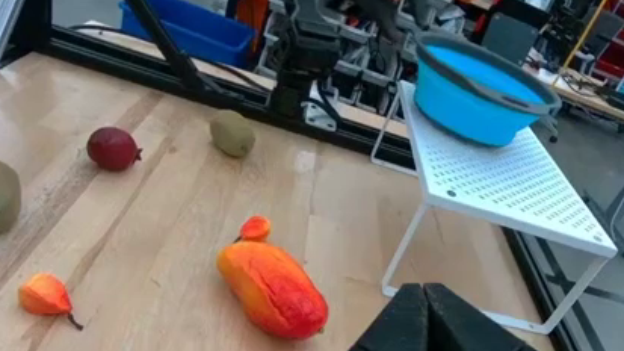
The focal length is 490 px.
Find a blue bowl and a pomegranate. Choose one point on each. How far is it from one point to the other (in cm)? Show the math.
Blue bowl: at (479, 96), depth ≈ 53.6 cm
Pomegranate: at (114, 149), depth ≈ 51.7 cm
Difference across the image ≈ 39.7 cm
Depth difference = 53.6 - 51.7 = 1.9 cm
Distance = √(difference across the image² + depth difference²) = √(39.7² + 1.9²) = 39.7 cm
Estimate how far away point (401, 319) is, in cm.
8.4
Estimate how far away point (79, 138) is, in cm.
55.7
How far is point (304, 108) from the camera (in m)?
0.77
